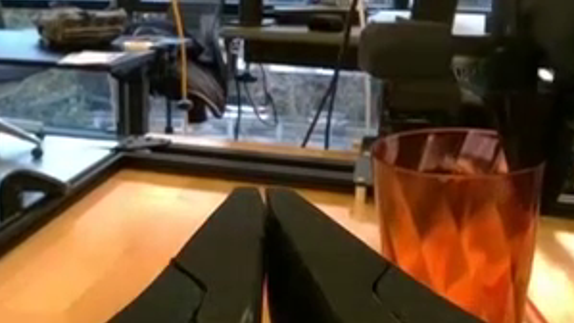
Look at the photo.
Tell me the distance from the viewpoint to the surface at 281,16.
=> about 127.5cm
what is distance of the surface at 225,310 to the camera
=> about 6.5cm
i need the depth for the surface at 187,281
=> about 7.1cm
